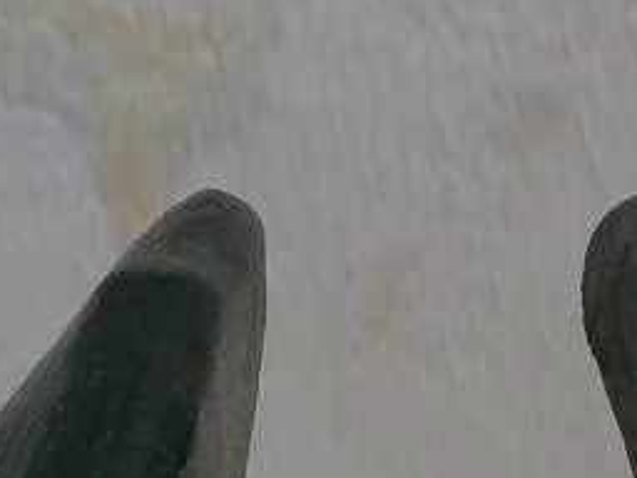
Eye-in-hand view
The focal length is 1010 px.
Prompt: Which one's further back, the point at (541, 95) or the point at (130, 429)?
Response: The point at (541, 95)

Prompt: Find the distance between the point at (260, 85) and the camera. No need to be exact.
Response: 133 millimetres

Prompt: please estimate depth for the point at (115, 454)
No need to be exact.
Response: 62 millimetres

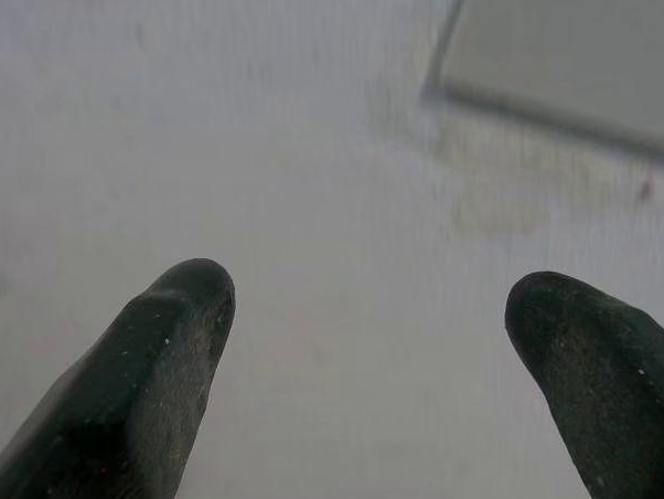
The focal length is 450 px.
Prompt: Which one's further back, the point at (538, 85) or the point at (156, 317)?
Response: The point at (538, 85)

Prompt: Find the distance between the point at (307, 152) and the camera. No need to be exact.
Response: 176 millimetres

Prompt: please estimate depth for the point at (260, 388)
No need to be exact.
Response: 252 millimetres

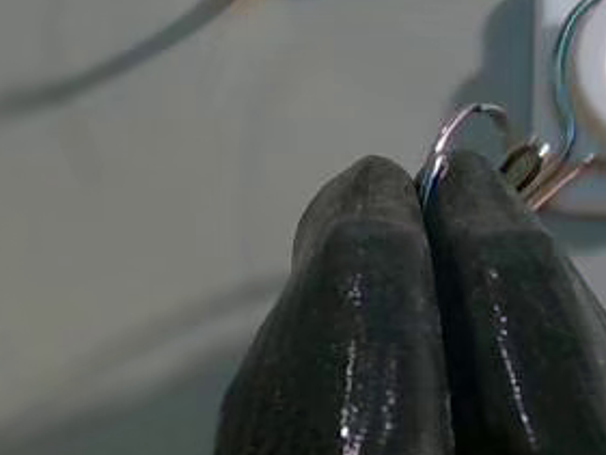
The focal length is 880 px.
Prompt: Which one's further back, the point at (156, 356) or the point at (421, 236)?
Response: The point at (156, 356)

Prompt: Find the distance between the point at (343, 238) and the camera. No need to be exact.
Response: 72 millimetres

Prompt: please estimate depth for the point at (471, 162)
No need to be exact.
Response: 94 millimetres

